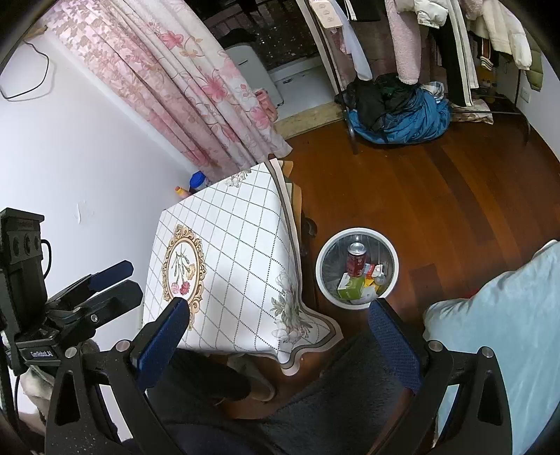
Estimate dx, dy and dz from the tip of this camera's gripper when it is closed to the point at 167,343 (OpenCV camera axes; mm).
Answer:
(-49, 10, -52)

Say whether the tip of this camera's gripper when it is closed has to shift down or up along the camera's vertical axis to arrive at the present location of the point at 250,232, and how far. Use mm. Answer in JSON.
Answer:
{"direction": "up", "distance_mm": 51}

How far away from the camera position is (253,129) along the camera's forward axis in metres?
1.191

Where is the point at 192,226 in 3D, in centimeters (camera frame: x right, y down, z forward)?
(-30.2, -3.9, 72.0)

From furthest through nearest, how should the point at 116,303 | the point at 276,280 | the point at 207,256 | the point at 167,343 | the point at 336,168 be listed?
1. the point at 336,168
2. the point at 207,256
3. the point at 276,280
4. the point at 116,303
5. the point at 167,343

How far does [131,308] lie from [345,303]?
562 millimetres

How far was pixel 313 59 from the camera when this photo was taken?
1868 millimetres

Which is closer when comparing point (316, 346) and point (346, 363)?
point (346, 363)

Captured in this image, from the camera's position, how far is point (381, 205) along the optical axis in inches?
36.07

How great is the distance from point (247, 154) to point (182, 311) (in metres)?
1.365

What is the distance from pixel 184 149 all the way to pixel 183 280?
0.875 m

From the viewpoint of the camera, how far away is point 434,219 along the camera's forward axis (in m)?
0.767

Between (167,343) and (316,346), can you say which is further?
(316,346)

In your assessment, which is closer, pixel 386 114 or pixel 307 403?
pixel 307 403

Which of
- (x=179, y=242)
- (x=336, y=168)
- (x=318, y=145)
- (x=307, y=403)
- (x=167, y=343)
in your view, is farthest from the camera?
(x=318, y=145)

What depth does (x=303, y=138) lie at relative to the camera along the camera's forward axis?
1.355m

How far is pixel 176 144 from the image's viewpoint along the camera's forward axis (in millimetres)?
1099

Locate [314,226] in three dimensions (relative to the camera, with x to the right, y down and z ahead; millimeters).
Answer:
(172, -52, 1018)

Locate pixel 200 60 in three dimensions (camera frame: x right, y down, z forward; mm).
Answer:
(-401, -912, 773)

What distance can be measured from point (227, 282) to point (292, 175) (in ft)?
2.882

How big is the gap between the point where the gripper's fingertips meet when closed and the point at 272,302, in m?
0.360

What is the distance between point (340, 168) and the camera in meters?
1.110

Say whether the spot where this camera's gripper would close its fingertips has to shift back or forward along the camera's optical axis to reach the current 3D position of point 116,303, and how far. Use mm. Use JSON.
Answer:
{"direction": "back", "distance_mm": 28}

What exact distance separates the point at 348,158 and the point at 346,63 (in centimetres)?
57.8

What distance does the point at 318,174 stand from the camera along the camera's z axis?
3.799 ft

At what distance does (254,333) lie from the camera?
1.497ft

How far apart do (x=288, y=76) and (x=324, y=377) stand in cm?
277.6
